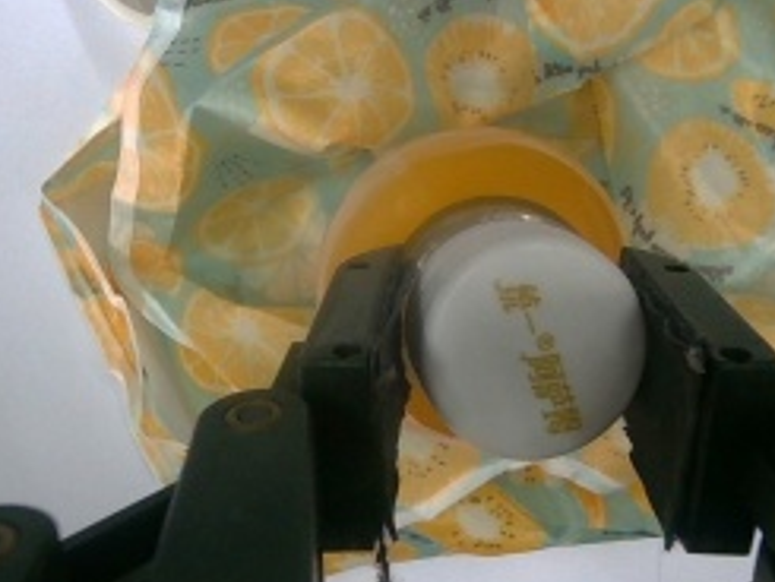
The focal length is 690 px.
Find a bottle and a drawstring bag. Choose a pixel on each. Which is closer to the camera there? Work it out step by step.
Bottle: at (529, 349), depth ≈ 8.9 cm
Drawstring bag: at (722, 134), depth ≈ 24.1 cm
Compare the depths: 8.9 < 24.1
Closer to the camera: bottle
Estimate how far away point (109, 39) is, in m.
0.257
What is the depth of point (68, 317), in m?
0.269
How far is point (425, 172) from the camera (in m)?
0.129
